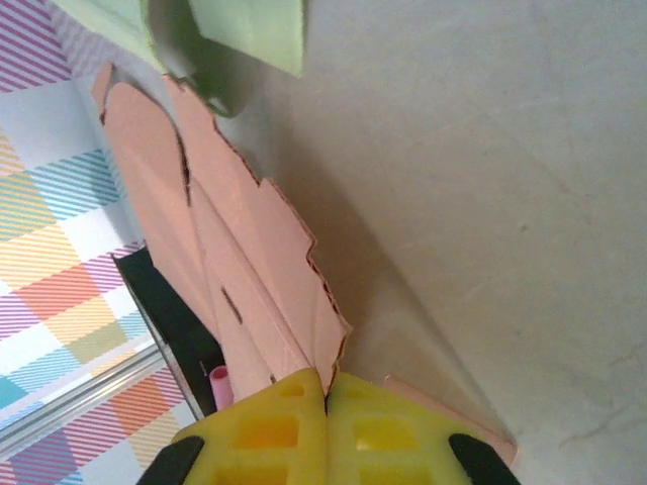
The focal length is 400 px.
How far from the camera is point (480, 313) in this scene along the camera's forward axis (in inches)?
3.28

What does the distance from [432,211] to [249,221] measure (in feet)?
0.233

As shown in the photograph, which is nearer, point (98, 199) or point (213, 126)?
point (213, 126)

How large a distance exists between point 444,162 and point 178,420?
0.850m

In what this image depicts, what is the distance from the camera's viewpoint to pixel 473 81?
0.062m

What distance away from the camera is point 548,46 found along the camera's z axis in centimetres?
5.2

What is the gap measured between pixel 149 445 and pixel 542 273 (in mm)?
858

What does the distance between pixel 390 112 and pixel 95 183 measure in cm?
50.4

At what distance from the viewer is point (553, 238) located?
0.063 m

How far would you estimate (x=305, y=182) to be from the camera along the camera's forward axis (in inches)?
4.60

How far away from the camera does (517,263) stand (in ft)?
0.231

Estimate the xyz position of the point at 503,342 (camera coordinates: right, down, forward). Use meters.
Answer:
(0.038, 0.020, 0.081)

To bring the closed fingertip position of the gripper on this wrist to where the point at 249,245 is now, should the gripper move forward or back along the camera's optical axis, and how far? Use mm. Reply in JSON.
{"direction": "forward", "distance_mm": 50}

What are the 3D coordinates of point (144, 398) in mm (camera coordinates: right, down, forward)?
(-353, 313, 797)

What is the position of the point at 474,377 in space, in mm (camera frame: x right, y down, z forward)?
(37, 32, 94)

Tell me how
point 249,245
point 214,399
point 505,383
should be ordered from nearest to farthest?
1. point 505,383
2. point 249,245
3. point 214,399

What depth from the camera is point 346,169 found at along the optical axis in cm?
9.8

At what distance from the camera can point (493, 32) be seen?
5.6cm

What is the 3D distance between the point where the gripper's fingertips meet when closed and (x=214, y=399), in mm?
353

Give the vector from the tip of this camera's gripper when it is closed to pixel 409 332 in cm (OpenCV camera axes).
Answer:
(2.3, -1.1, 1.5)

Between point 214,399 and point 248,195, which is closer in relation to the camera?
point 248,195

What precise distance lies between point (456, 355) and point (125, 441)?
2.753 ft

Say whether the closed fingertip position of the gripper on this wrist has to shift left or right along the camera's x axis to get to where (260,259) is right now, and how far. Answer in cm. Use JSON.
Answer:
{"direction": "left", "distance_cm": 2.2}

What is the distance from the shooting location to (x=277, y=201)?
0.112 meters

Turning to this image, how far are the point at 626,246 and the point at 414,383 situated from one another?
7.7 cm

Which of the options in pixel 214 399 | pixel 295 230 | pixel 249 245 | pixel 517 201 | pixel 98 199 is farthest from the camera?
pixel 98 199

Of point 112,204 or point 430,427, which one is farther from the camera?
point 112,204
